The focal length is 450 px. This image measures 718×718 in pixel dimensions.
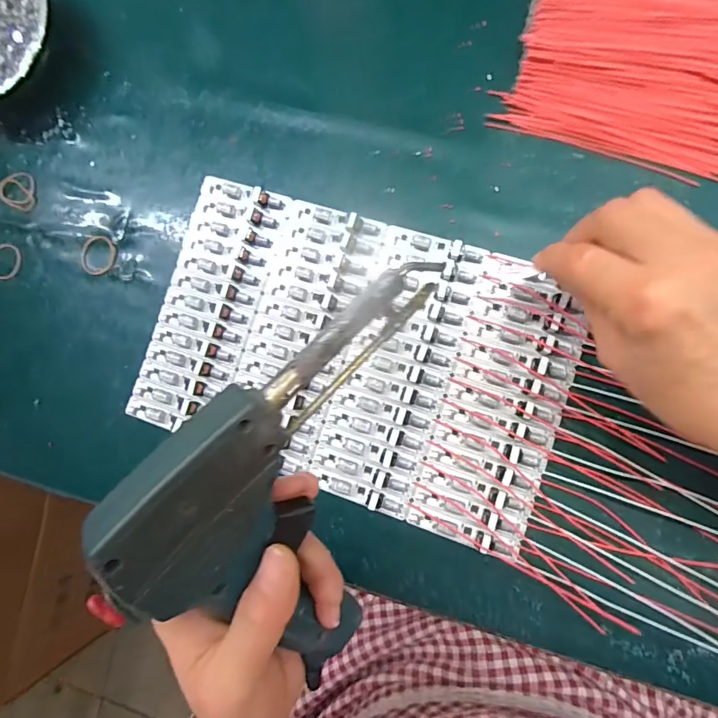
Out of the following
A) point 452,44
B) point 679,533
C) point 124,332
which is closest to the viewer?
point 679,533

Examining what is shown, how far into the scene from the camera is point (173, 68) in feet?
1.176

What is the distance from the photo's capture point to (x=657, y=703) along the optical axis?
0.324 m

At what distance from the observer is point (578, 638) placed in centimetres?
28.7

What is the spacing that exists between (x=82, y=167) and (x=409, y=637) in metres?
0.461

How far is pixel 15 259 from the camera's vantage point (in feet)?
1.226

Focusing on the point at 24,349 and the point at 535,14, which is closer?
the point at 535,14

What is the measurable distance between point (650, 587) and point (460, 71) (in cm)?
36.7

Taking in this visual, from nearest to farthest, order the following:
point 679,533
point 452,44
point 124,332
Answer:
point 679,533, point 452,44, point 124,332

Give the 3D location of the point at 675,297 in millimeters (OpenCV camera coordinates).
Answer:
(126, -24, 179)

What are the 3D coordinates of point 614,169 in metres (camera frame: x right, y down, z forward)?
(0.171, -0.128, 0.302)

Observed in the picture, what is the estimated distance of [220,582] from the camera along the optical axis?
0.184 meters

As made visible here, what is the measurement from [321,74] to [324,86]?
1.1 centimetres

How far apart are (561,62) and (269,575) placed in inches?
13.85

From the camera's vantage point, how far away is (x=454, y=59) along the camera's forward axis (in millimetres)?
323

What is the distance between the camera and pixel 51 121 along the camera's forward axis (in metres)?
0.374

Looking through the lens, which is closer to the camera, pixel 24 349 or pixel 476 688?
pixel 476 688

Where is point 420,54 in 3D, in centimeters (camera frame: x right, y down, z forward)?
(4.5, -22.2, 32.8)

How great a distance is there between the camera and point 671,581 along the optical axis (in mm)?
280

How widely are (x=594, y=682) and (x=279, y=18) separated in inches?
21.57

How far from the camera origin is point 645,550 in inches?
11.07

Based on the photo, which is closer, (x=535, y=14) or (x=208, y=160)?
(x=535, y=14)

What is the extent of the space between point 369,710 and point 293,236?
36.3cm
